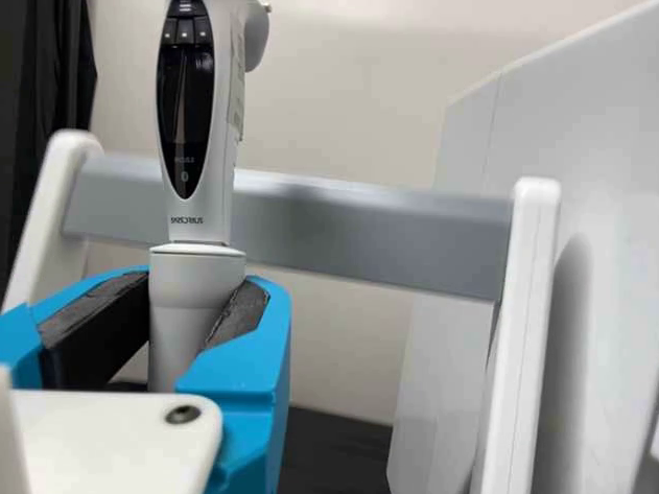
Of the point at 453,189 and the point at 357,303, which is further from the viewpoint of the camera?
the point at 357,303

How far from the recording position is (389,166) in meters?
0.90

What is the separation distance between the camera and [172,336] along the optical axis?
120 mm

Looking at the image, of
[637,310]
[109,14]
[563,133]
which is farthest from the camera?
[109,14]

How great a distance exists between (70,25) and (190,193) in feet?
3.52

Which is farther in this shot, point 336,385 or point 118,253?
point 118,253

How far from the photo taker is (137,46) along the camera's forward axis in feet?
3.31

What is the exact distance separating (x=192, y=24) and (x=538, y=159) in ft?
0.75

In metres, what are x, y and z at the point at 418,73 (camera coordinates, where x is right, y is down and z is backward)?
(0.169, -0.331, -0.875)

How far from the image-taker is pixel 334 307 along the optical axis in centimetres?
87.9

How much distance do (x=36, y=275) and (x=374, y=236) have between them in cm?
19.3

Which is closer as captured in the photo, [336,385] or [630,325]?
[630,325]

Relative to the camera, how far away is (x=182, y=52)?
118mm

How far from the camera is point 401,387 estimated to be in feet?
1.78

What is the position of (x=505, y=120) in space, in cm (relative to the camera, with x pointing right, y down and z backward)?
(12.7, -9.1, -33.1)

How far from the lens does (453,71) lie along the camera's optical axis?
0.86 metres

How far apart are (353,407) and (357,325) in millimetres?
154

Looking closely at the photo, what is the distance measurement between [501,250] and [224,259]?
0.15 metres

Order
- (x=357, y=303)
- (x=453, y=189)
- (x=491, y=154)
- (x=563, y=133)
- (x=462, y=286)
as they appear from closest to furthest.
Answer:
(x=462, y=286) < (x=563, y=133) < (x=491, y=154) < (x=453, y=189) < (x=357, y=303)

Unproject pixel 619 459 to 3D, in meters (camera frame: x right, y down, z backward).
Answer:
(0.119, 0.087, -0.188)

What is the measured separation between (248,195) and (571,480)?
0.21m

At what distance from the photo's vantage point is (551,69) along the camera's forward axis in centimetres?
27.7

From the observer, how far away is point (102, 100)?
1.05 metres
